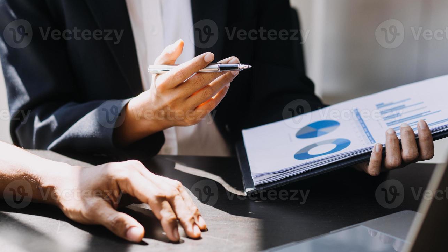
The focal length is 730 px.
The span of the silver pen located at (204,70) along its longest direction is 13.5 cm.
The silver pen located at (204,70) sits 96.9 cm from the camera.
